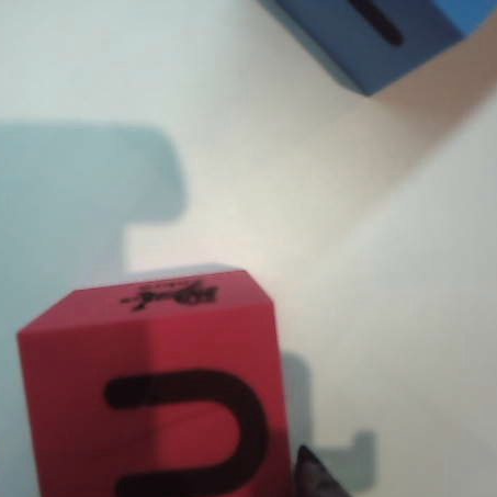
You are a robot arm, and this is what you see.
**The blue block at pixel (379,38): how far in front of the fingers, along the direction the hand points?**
5.7 centimeters from the fingertips.

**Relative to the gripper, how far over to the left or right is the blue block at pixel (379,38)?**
About 5.1 centimeters to the right, I think.

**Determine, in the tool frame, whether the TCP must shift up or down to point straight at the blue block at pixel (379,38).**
It's up.

